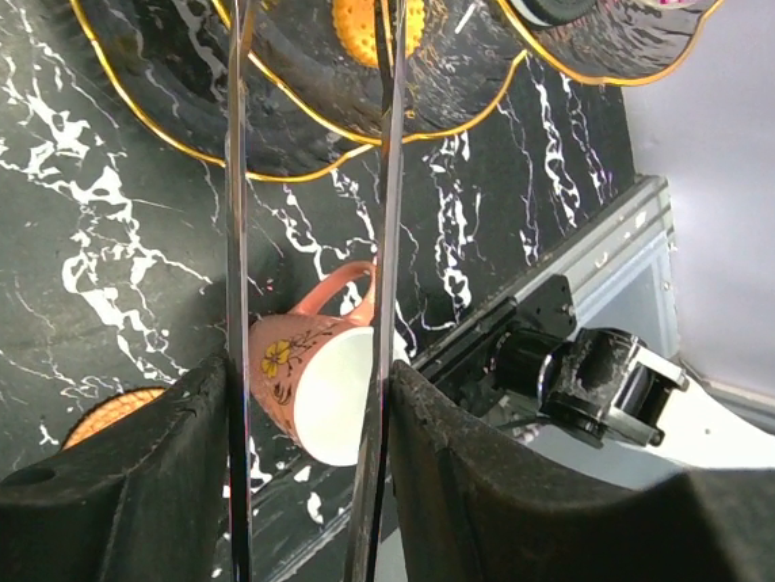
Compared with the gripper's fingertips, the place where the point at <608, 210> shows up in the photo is higher.
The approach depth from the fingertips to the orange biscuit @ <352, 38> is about 17.9 centimetres.
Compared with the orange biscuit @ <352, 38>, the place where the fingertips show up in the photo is lower.
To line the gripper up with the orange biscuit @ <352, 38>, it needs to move 1.9 centimetres to the right.
